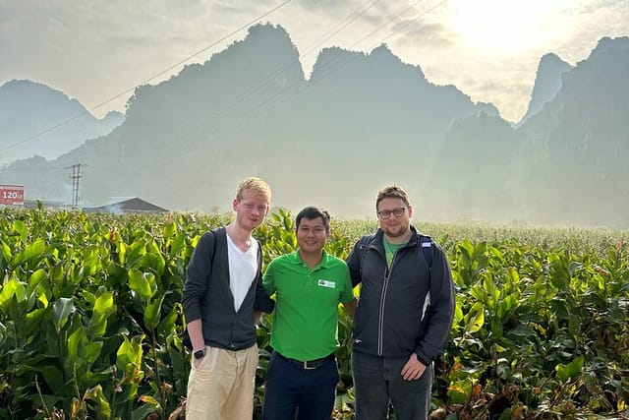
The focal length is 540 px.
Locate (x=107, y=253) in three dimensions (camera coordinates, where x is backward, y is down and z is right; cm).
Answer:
(-376, 30, -144)

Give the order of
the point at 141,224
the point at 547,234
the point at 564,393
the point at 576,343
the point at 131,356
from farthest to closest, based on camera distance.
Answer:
the point at 547,234 > the point at 141,224 > the point at 576,343 > the point at 564,393 > the point at 131,356

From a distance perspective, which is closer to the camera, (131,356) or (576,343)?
(131,356)

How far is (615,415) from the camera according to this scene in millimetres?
3055

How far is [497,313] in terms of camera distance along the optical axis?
3.30m

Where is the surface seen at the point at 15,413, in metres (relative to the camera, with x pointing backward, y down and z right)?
(-2.64, 0.99, -1.46)

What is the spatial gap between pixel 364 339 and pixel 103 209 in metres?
64.2

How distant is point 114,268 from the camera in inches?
131

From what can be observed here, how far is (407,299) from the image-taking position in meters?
2.69

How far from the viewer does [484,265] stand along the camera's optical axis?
163 inches

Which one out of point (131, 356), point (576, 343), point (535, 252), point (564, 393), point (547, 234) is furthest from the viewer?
point (547, 234)

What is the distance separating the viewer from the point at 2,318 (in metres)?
2.75

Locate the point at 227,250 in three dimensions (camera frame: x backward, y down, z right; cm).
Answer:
(-255, 19, -41)

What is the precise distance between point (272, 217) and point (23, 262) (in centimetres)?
309

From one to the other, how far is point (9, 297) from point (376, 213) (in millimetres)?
1863

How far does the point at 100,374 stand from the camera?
2471mm

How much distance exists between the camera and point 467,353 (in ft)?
10.3

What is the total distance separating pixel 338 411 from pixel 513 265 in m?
2.80

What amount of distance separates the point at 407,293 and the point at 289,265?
609 mm

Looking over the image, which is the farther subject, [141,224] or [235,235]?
[141,224]

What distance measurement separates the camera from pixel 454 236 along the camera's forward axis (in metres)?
25.2

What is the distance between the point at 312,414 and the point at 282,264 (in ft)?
2.50

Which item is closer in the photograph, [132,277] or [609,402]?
[132,277]
